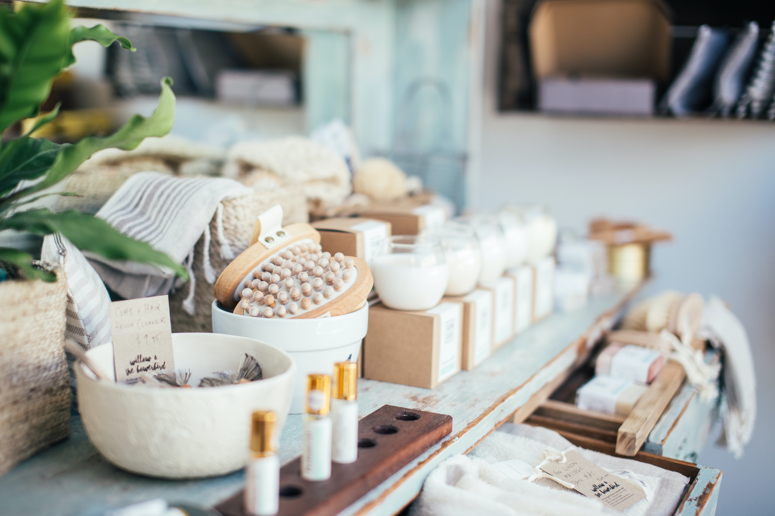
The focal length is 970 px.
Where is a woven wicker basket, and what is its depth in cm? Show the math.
Position in the image: (238, 244)
Edges: (173, 331), (284, 187)
Apparent size = sqrt((284 - 173)**2 + (331 - 187)**2) = 182 px
Actual size ~ 17.7 cm
Depth = focal length * actual size / apparent size = 970 * 17.7 / 182 = 94.3 cm
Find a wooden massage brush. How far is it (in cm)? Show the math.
Position in the image: (292, 275)
Edges: (225, 268), (373, 282)
Apparent size = sqrt((373 - 225)**2 + (282 - 268)**2) = 149 px
Actual size ~ 12.8 cm
Depth = focal length * actual size / apparent size = 970 * 12.8 / 149 = 83.3 cm
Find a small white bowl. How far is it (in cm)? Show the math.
Position in the image: (185, 411)
Edges: (86, 431), (292, 384)
Apparent size = sqrt((292 - 86)**2 + (431 - 384)**2) = 211 px
Actual size ~ 15.2 cm
Depth = focal length * actual size / apparent size = 970 * 15.2 / 211 = 69.9 cm
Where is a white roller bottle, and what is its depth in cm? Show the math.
Position in the image: (317, 429)
Edges: (315, 480), (318, 374)
Apparent size = sqrt((318 - 315)**2 + (480 - 374)**2) = 106 px
Actual size ~ 7.5 cm
Depth = focal length * actual size / apparent size = 970 * 7.5 / 106 = 68.6 cm
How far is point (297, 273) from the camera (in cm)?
84.4
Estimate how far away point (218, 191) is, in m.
0.93
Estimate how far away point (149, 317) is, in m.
0.77
